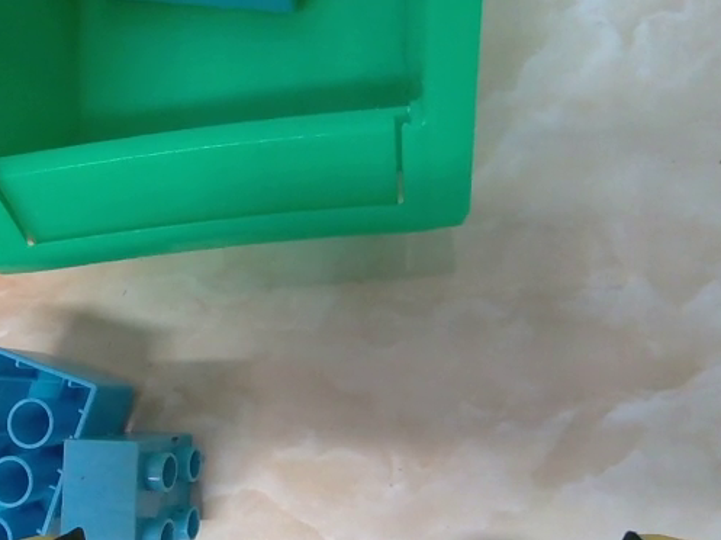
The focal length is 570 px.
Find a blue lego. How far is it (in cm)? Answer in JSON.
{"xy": [129, 494], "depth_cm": 13.2}
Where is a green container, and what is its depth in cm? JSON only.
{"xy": [77, 128], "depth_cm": 17.2}
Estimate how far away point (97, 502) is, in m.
0.133
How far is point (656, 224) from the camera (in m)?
0.151
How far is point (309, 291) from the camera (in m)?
0.163
